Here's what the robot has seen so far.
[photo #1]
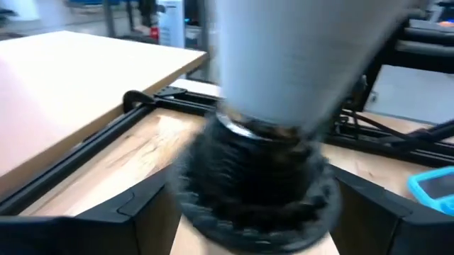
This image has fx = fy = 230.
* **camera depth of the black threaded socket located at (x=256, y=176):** 5.9 centimetres
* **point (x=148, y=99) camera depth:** 50.2 centimetres
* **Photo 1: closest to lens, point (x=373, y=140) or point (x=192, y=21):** point (x=373, y=140)
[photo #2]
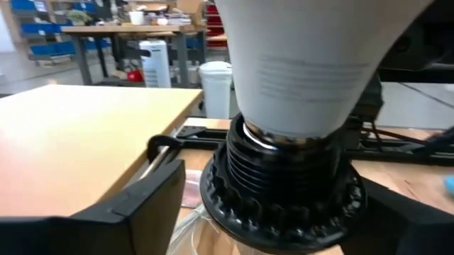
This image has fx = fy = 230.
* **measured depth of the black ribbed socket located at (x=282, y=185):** 6.9 centimetres
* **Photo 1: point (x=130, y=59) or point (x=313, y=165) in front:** point (x=313, y=165)
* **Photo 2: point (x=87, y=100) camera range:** 83.1 centimetres
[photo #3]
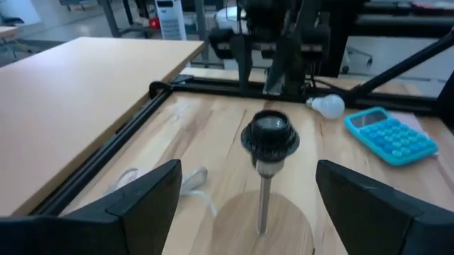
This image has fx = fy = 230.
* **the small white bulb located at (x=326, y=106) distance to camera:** 56.2 centimetres
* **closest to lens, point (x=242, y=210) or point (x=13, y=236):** point (x=13, y=236)
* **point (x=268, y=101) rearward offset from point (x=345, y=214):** 57.0 centimetres
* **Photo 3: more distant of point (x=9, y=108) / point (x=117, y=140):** point (x=9, y=108)
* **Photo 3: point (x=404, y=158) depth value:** 43.1 centimetres
